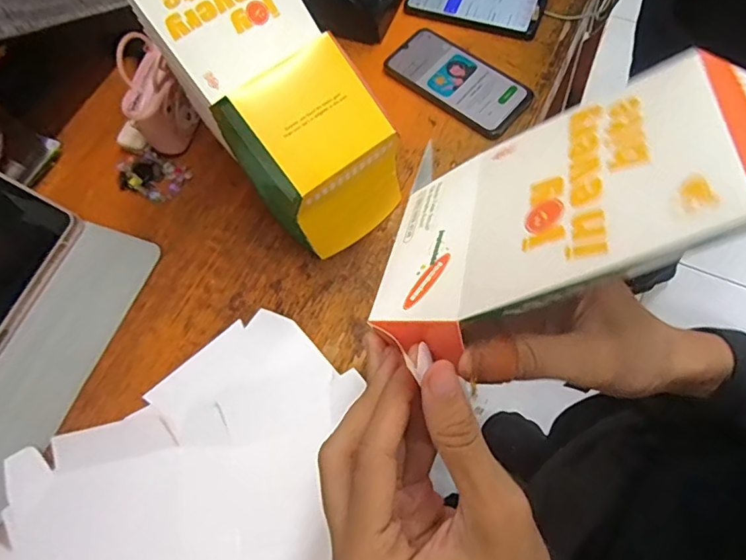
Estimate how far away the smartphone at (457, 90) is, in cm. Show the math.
Edge pixels: (401, 45), (516, 119)
Real size across the view: about 16.1 cm
Size in the image = sqrt((516 - 401)^2 + (119 - 45)^2) = 137 px
Focal length: about 520 px
Distance from the camera = focal length * real size / size in the image = 520 * 16.1 / 137 = 61.1 cm
